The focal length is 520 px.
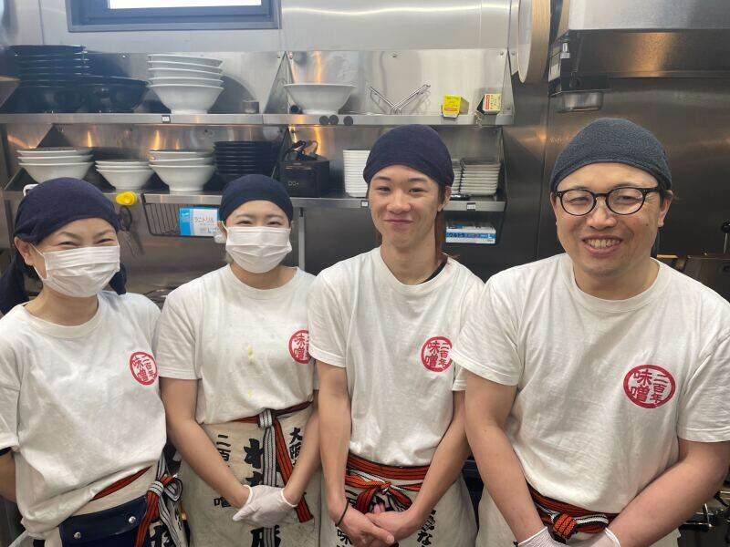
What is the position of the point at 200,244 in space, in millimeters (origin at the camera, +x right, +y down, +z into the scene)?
(-872, -152, 2754)

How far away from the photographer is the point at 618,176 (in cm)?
106

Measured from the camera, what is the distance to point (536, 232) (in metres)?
2.57

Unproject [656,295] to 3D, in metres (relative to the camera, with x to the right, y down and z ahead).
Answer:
(0.66, 0.05, 1.17)

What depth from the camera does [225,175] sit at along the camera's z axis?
2330mm

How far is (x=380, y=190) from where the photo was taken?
56.1 inches

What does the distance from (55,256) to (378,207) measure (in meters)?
0.85

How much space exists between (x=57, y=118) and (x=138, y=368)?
1444 millimetres

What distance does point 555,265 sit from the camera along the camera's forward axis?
4.19ft

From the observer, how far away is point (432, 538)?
1512mm

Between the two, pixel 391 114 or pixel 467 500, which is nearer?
pixel 467 500

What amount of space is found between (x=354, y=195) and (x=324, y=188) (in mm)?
166

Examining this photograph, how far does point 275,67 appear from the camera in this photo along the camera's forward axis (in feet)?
8.23

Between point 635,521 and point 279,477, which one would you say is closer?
point 635,521

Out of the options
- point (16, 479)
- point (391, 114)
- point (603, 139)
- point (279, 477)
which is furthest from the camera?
point (391, 114)

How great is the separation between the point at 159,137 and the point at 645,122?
2.36 meters

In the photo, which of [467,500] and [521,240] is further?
[521,240]

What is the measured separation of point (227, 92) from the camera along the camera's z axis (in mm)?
2570

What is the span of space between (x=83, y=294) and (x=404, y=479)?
1020mm

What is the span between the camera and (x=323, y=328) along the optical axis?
59.2 inches

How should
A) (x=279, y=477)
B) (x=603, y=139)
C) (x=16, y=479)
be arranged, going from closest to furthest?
(x=603, y=139) < (x=16, y=479) < (x=279, y=477)

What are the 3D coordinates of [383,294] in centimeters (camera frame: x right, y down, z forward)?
(5, 6, 150)

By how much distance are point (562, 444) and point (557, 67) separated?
46.2 inches
